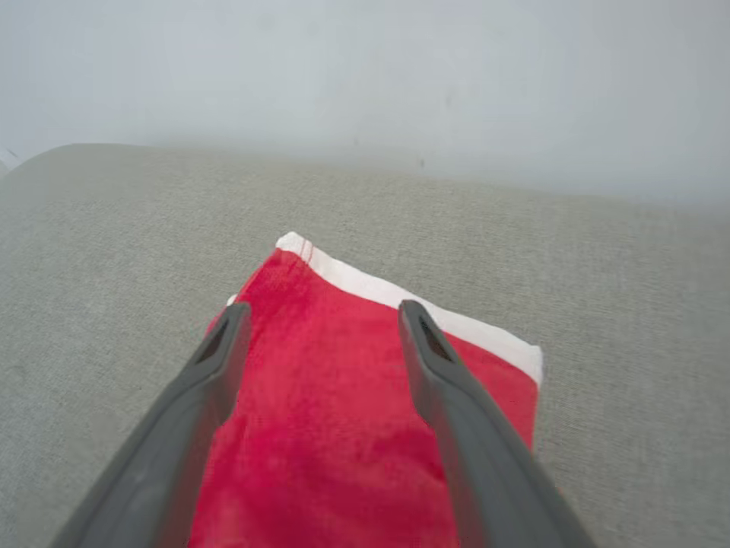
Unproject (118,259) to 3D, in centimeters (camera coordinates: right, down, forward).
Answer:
(-20.4, -1.3, 29.0)

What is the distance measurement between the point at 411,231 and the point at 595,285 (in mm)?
118

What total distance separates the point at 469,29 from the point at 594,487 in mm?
400

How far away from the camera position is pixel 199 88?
1.736 ft

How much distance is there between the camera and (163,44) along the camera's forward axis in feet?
1.63

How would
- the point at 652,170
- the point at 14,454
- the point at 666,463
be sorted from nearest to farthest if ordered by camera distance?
the point at 666,463
the point at 14,454
the point at 652,170

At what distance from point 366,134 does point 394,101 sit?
0.06 m

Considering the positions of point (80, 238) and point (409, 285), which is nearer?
point (409, 285)

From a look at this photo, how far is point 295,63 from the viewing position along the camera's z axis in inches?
18.23

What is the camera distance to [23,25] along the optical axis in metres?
0.54

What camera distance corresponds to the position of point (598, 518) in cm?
15.0

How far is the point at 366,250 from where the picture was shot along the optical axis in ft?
0.87

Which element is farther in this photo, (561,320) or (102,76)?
(102,76)

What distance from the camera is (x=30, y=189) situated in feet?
1.35

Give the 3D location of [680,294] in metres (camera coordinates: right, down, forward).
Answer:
(0.176, 0.012, 0.215)

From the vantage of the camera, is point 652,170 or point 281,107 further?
point 281,107

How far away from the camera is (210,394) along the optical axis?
75mm

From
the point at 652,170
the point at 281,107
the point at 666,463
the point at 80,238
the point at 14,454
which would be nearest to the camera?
the point at 666,463

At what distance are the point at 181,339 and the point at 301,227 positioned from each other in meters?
0.12

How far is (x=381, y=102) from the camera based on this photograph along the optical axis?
46.5 centimetres

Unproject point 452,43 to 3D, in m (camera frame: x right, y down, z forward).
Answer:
(0.087, -0.233, 0.396)

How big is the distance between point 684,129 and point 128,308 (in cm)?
52.6

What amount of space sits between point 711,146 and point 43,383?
0.61 meters
